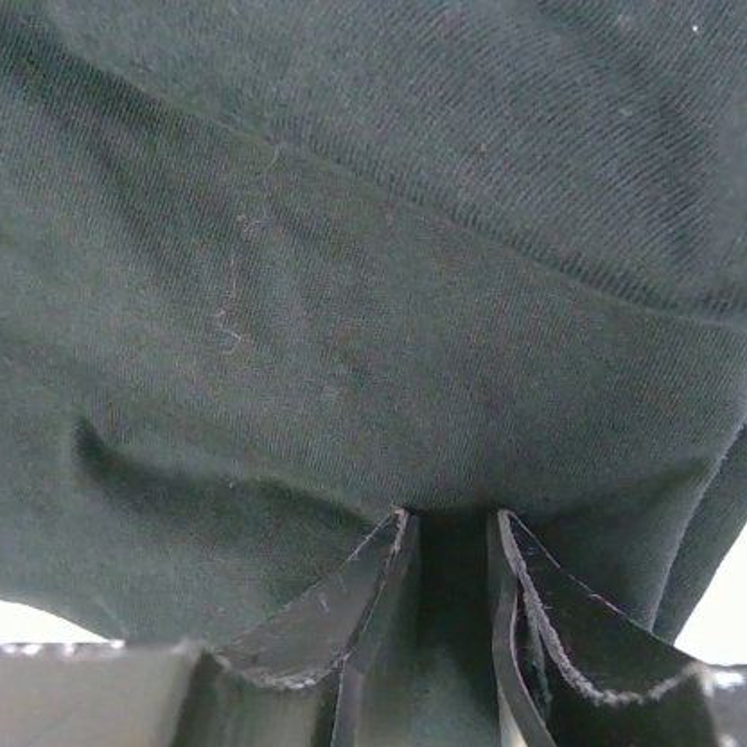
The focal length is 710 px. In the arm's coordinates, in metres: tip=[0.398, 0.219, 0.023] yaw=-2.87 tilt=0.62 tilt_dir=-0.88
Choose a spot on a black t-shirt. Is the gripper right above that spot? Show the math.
Black t-shirt: at (412, 236)
Going straight down, the gripper lands at: (453, 527)
Offset right in the image: about -0.002 m
Offset up in the image: about 0.060 m
Image right, in the arm's axes = (cos(yaw), sin(yaw)) = (cos(-2.87), sin(-2.87)) = (-0.963, -0.268)
Image up, in the arm's axes = (-sin(yaw), cos(yaw)) = (0.268, -0.963)
Move = offset right * image right + offset up * image up = -0.002 * (-0.963, -0.268) + 0.060 * (0.268, -0.963) = (0.018, -0.057) m
New position = tip + move = (0.398, 0.219) + (0.018, -0.057) = (0.416, 0.162) m
Distance to move = sqrt(0.018^2 + (-0.057)^2) = 0.060 m
Lined up (within 0.02 m)? 0.060 >= 0.02, so no
